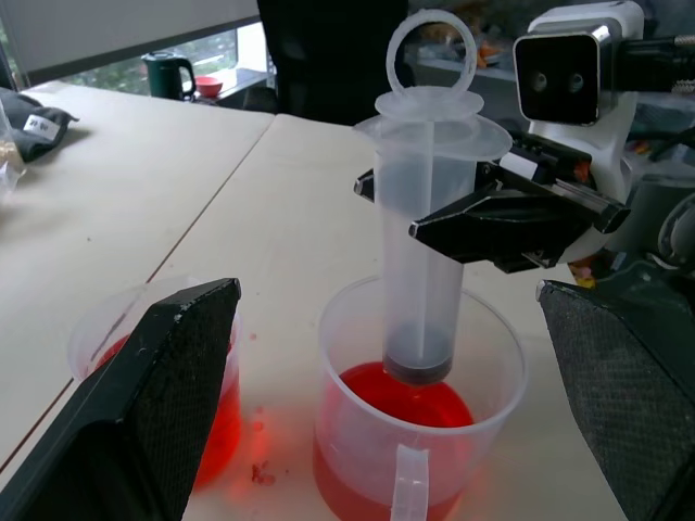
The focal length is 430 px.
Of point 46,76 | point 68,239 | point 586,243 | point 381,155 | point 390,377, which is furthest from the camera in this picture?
point 46,76

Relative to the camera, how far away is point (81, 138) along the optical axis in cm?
54.1

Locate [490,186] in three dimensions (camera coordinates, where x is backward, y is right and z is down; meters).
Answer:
(-0.192, 0.064, -0.034)

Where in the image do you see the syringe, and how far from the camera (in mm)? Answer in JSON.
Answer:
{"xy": [420, 261], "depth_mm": 168}

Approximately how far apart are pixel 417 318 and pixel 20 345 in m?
0.27

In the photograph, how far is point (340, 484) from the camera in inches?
7.78

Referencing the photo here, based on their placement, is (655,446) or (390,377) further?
(390,377)

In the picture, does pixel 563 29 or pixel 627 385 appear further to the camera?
pixel 563 29

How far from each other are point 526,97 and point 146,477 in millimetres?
210

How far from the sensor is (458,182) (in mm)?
155

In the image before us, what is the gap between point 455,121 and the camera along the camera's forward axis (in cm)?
14.7

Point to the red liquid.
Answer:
(403, 403)

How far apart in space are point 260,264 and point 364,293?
0.19 meters

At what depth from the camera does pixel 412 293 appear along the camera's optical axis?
0.590 feet

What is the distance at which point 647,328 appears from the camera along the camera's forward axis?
0.220 ft

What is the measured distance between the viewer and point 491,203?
156 mm

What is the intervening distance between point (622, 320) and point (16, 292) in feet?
1.27

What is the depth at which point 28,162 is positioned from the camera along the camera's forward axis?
47.5 centimetres

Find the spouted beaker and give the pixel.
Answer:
[418,423]

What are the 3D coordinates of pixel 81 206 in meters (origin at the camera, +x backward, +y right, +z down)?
(-0.420, -0.264, -0.056)
